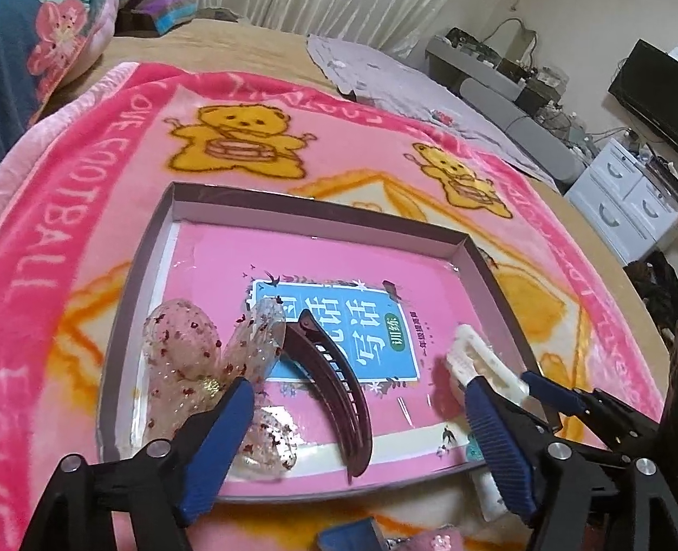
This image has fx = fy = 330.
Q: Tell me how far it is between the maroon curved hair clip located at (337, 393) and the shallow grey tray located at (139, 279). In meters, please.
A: It comes to 0.144m.
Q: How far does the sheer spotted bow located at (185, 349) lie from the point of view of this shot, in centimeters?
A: Roughly 16.2cm from the viewpoint.
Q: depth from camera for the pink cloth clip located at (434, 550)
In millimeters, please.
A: Looks like 125mm.
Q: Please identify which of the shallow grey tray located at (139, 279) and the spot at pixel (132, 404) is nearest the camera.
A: The spot at pixel (132, 404).
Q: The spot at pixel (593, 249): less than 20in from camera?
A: No
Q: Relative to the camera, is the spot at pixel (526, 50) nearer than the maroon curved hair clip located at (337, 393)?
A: No
